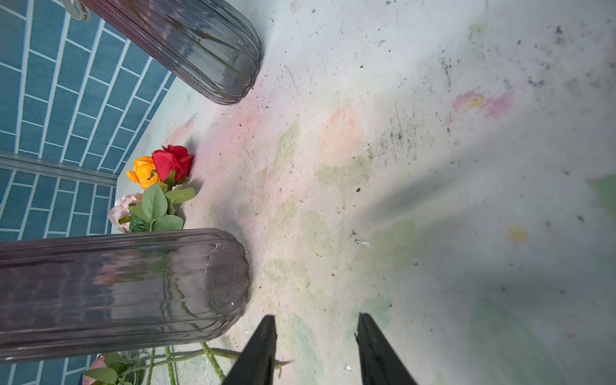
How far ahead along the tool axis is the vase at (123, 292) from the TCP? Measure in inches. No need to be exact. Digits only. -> 2
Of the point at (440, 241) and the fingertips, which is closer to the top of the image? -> The point at (440, 241).
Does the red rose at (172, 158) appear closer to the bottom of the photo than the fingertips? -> No.
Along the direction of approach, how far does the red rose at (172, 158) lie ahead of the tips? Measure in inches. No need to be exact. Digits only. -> 10
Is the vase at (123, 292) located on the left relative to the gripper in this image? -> Yes.
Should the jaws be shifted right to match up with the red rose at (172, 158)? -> No.
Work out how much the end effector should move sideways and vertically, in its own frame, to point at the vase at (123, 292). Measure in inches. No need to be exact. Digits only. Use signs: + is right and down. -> (-6, 2)
